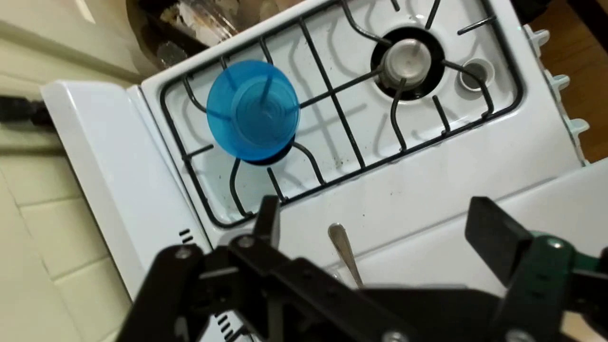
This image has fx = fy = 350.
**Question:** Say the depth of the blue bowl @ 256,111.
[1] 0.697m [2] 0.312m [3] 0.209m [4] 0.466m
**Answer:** 4

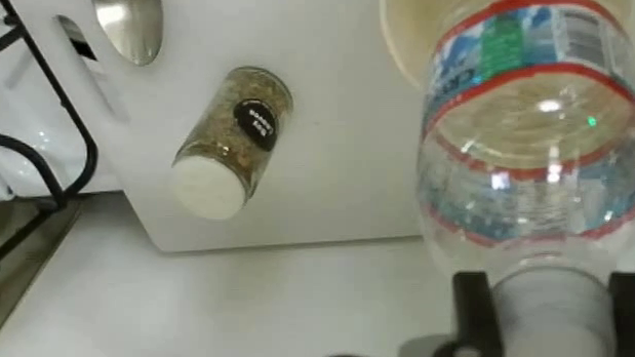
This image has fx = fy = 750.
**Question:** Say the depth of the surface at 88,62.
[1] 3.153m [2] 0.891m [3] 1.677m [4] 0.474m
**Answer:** 4

